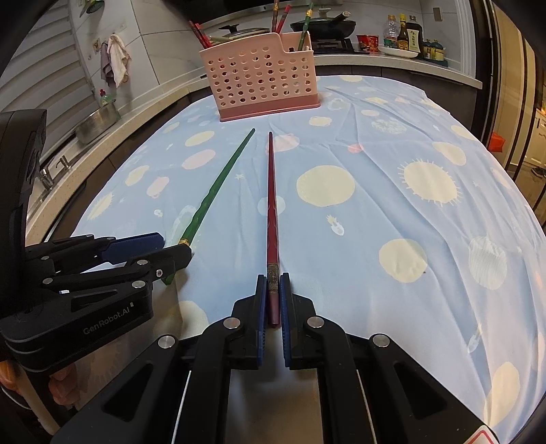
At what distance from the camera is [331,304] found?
113mm

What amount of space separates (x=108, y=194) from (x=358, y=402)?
409mm

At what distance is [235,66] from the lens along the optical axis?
0.870 feet

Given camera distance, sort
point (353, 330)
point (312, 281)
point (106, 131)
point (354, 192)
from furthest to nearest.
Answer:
point (106, 131) > point (354, 192) > point (312, 281) > point (353, 330)

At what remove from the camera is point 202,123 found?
370 millimetres

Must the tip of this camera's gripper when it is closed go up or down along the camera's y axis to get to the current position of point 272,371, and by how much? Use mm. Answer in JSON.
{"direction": "down", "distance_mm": 38}

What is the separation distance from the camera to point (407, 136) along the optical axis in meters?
0.215

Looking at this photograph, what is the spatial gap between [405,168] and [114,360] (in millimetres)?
309

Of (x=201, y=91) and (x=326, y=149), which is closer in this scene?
(x=326, y=149)

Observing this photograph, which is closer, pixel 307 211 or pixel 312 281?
pixel 312 281

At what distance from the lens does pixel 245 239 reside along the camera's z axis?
6.13 inches

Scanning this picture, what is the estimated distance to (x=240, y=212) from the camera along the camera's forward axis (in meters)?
0.176

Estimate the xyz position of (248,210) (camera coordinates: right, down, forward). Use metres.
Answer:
(-0.021, -0.016, 0.176)

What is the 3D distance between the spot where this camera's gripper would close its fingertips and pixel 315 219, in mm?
60

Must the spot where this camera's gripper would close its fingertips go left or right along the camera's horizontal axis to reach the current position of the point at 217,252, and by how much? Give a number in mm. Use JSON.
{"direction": "left", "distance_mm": 43}

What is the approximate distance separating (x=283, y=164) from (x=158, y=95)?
945 millimetres

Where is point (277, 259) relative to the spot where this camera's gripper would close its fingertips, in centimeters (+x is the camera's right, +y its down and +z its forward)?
(0.1, -1.7, 0.7)

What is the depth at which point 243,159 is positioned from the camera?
0.765 feet

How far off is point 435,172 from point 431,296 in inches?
5.49

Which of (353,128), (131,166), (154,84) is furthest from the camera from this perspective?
(154,84)

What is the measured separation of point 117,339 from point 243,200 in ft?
0.534

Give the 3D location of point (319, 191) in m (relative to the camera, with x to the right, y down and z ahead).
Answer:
(0.039, -0.033, 0.175)

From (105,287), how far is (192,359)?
0.050 meters

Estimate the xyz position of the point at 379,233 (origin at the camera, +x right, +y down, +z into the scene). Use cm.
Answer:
(7.4, 0.3, 13.7)

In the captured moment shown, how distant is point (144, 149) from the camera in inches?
14.31

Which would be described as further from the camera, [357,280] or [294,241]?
[294,241]

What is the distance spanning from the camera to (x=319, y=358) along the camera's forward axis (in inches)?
2.47
